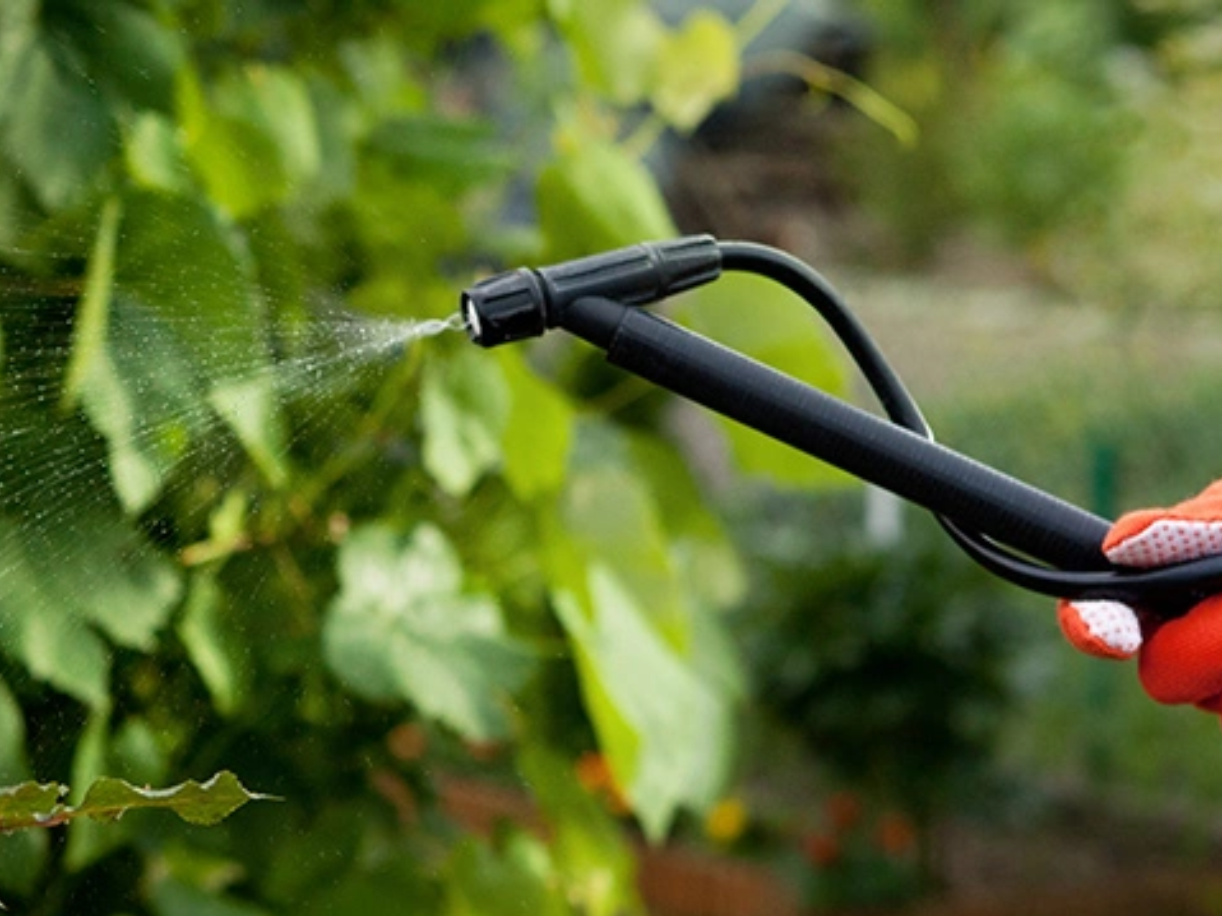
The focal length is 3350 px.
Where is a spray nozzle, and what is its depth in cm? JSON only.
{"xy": [585, 281], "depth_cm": 114.0}
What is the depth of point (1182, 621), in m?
1.224
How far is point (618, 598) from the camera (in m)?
1.796
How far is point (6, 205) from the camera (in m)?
1.595
